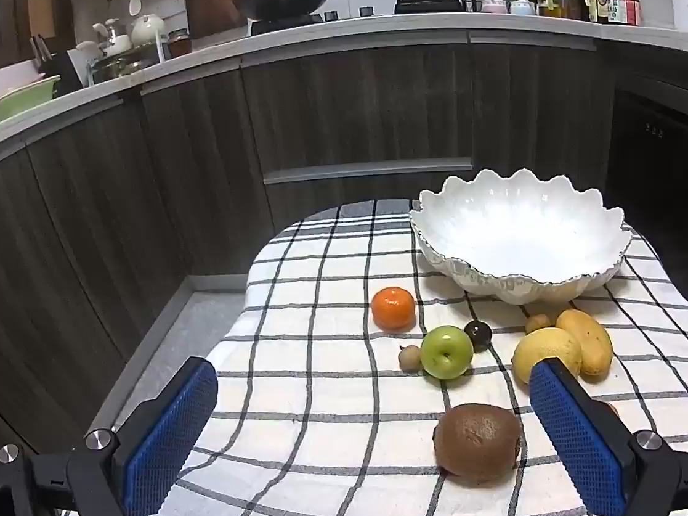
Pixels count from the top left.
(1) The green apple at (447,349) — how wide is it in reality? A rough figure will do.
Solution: To fit around the green apple at (447,349), the fingers should spread 5 cm.
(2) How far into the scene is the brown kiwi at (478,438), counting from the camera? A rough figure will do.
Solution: In this image, the depth of the brown kiwi at (478,438) is roughly 23 cm.
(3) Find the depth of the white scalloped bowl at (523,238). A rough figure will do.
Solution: The white scalloped bowl at (523,238) has a depth from the camera of 52 cm.
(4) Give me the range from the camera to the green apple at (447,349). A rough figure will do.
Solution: From the viewpoint of this photo, the green apple at (447,349) is 32 cm away.
